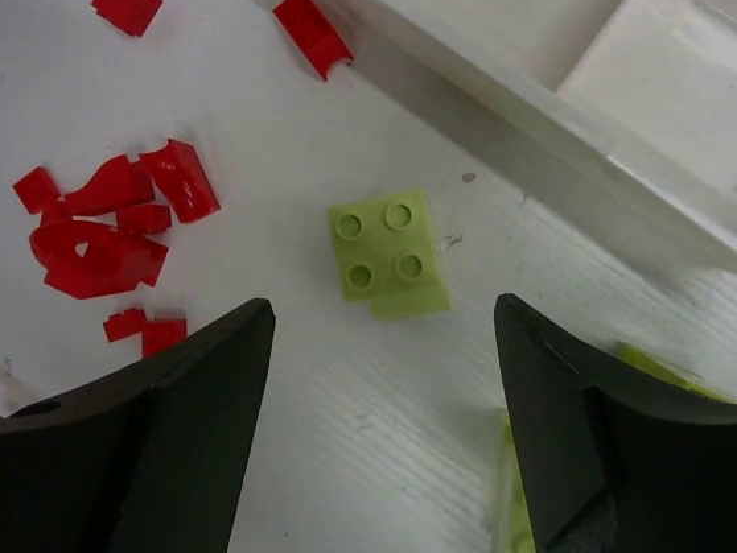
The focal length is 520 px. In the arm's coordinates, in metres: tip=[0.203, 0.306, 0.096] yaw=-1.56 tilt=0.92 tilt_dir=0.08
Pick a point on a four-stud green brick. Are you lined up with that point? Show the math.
Four-stud green brick: pixel (388, 254)
Going straight down, the gripper lands at: (389, 303)
Offset right in the image ≈ 0.000 m
Offset up in the image ≈ 0.015 m
Image right, in the arm's axes = (cos(yaw), sin(yaw)) = (cos(-1.56), sin(-1.56)) = (0.011, -1.000)
Image up, in the arm's axes = (-sin(yaw), cos(yaw)) = (1.000, 0.011)
Move = offset right * image right + offset up * image up = 0.000 * (0.011, -1.000) + 0.015 * (1.000, 0.011) = (0.015, 0.000) m
Goal = tip + move = (0.203, 0.306) + (0.015, 0.000) = (0.218, 0.306) m
Length of the move = sqrt(0.015^2 + 0.000^2) = 0.015 m
Lined up (within 0.02 m)? 0.015 < 0.02, so yes
